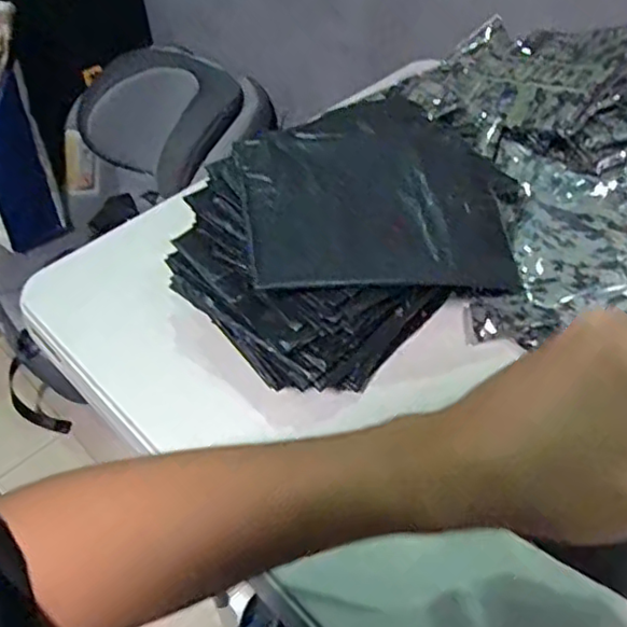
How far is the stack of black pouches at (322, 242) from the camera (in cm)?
53.3
